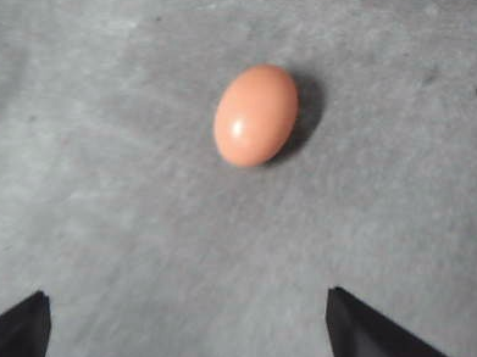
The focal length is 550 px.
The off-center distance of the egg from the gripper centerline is 0.035 meters to the right.
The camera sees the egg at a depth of 0.287 meters.
